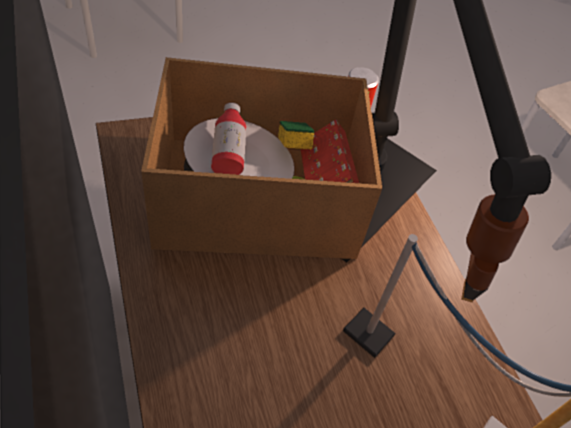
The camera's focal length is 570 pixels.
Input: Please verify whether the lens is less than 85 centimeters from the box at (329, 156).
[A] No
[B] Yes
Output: [A]
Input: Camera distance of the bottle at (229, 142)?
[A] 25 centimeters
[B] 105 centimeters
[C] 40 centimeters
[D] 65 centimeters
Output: [B]
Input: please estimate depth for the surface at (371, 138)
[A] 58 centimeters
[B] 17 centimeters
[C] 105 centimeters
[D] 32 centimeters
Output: [C]
